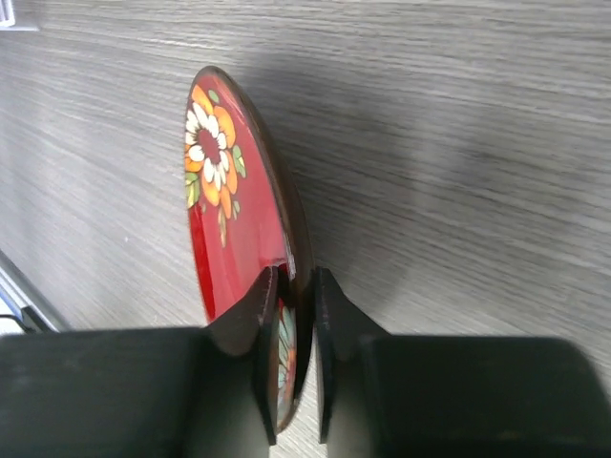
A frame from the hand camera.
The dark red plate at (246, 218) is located 4 cm from the end effector's fingertips.
